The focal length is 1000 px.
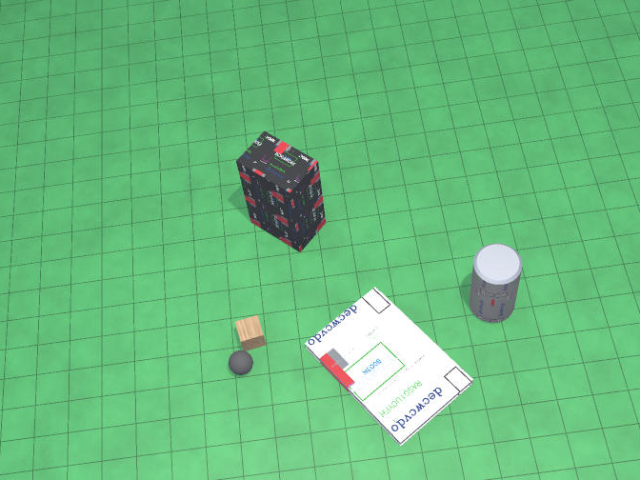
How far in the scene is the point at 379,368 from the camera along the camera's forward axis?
56.02 inches

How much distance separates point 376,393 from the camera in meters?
1.402

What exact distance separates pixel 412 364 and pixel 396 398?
0.188 ft

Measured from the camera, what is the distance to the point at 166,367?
1.464 metres

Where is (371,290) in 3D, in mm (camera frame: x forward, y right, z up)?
(1491, 77, -75)

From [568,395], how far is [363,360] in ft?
0.946

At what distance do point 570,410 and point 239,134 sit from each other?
0.702 m

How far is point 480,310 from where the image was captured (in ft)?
4.726

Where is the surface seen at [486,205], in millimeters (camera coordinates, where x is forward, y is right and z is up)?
(1573, 261, 55)

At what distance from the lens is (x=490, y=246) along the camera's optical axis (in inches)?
54.78

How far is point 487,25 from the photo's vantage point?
5.817 ft

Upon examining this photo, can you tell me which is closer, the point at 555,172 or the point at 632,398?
the point at 632,398

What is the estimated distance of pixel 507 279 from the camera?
1362 millimetres

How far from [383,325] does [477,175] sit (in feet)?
1.029

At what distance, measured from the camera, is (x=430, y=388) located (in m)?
1.401

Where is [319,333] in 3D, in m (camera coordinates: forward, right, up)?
(1.458, -0.001, -0.137)

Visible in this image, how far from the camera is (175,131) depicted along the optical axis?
1.698 m

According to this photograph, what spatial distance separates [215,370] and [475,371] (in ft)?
1.231

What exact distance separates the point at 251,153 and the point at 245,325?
0.822 ft
